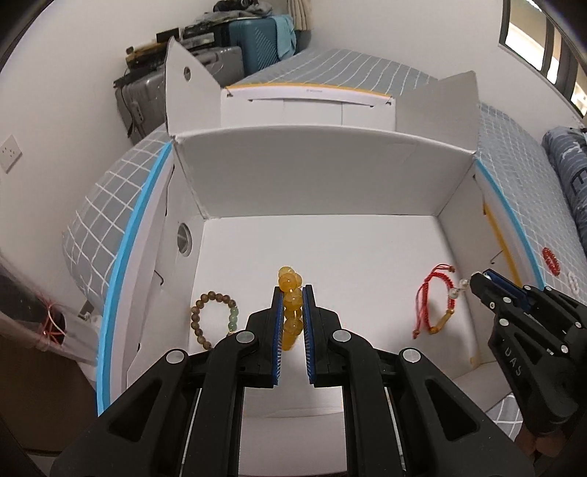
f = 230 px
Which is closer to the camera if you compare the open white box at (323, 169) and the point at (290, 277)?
The nearer to the camera, of the open white box at (323, 169) and the point at (290, 277), is the point at (290, 277).

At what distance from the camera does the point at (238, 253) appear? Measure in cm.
The point at (238, 253) appears at a camera distance of 24.5 cm.

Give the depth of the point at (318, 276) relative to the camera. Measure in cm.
Seen from the camera, the point at (318, 276) lies at a depth of 23.3 cm.

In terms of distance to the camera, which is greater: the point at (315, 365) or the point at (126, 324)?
Between the point at (315, 365) and the point at (126, 324), the more distant from the lens is the point at (126, 324).

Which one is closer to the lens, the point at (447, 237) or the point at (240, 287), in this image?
Between the point at (447, 237) and the point at (240, 287), the one closer to the camera is the point at (240, 287).

